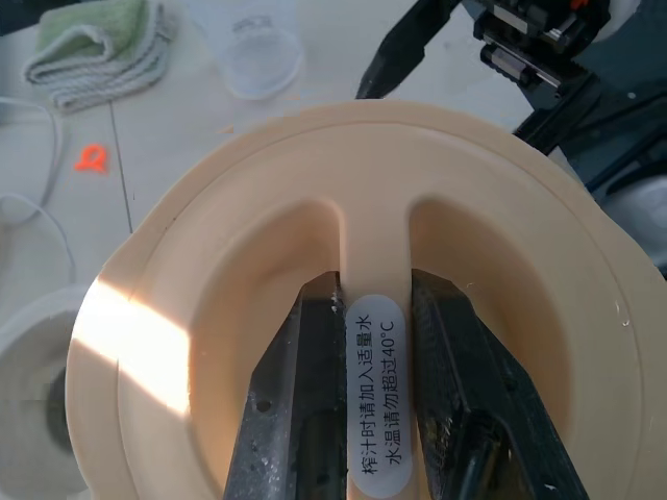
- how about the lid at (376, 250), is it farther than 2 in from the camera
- yes
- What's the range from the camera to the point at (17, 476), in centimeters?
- Depth: 17.4 cm.
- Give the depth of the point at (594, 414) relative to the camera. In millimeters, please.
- Depth: 84 mm.
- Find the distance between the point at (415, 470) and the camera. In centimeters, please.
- 7.7 cm from the camera.
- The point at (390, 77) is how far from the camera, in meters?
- The point at (390, 77) sits about 0.217 m away.
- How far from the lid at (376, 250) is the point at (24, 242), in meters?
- I get 0.417 m.
